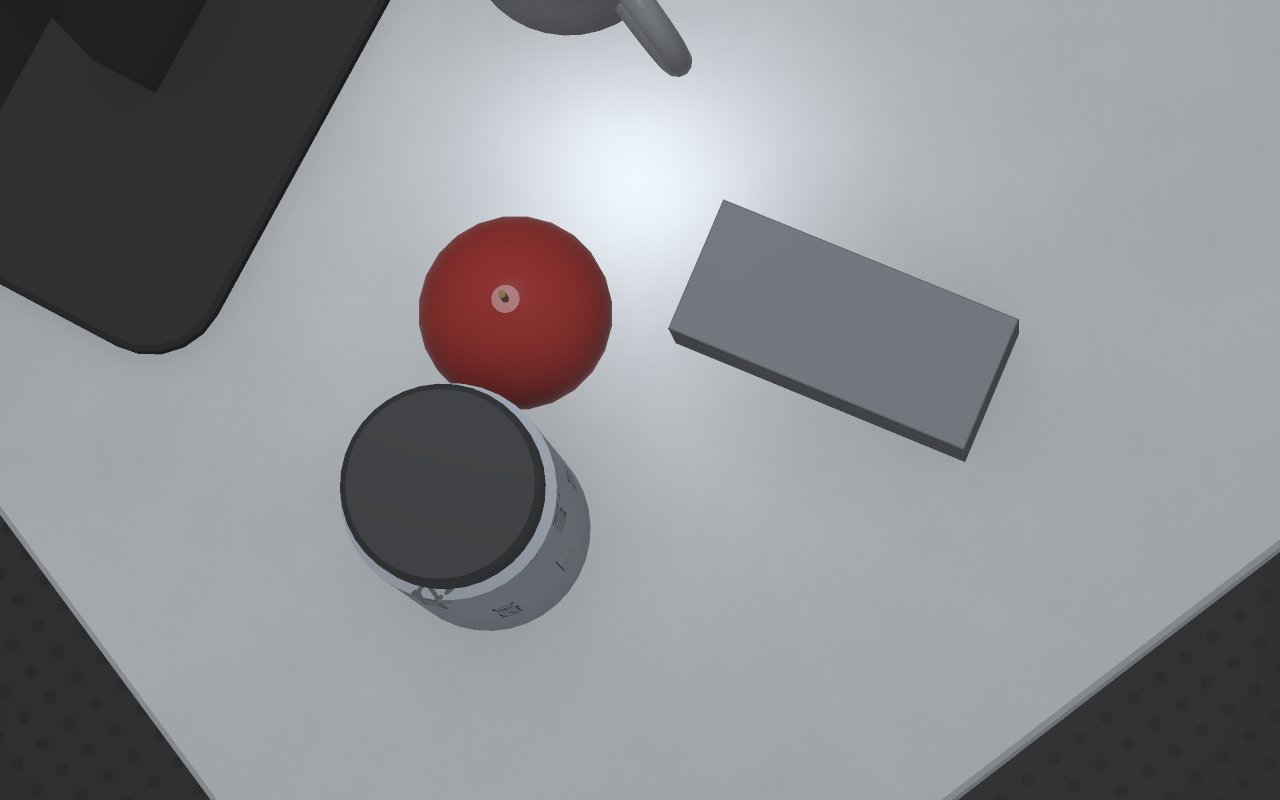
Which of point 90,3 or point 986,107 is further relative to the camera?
point 986,107

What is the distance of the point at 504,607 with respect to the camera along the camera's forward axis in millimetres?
1446

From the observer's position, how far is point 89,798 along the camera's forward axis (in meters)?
2.30

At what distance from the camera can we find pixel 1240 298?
1507 millimetres

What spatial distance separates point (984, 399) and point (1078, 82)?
0.12 meters

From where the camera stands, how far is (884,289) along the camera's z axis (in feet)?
4.87

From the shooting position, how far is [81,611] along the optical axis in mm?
1525

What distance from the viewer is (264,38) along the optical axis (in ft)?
5.04

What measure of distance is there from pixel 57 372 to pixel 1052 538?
34.4 centimetres

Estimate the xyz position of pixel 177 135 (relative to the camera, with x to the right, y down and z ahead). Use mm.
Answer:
(-158, -90, 1535)

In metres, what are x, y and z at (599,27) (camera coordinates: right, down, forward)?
(-0.014, -0.127, 1.533)

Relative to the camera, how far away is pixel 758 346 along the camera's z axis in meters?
1.48

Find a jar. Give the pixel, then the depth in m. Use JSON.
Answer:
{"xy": [464, 506], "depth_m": 1.380}

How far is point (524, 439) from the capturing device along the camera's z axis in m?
1.38

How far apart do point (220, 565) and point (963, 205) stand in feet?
0.92

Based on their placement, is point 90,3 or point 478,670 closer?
point 90,3

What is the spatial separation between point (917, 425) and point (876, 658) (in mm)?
83
